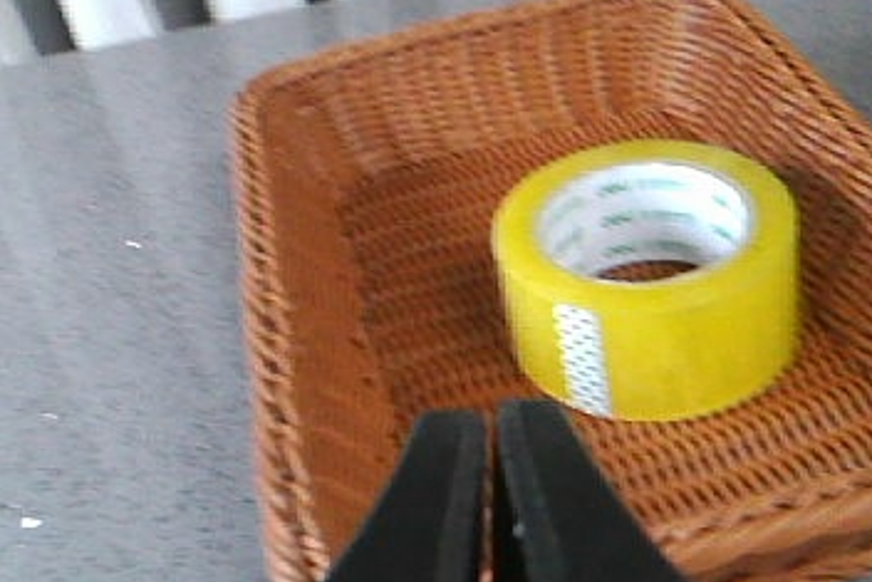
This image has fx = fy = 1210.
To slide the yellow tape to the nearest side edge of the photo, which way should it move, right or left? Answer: Right
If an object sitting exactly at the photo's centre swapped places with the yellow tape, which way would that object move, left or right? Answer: Right
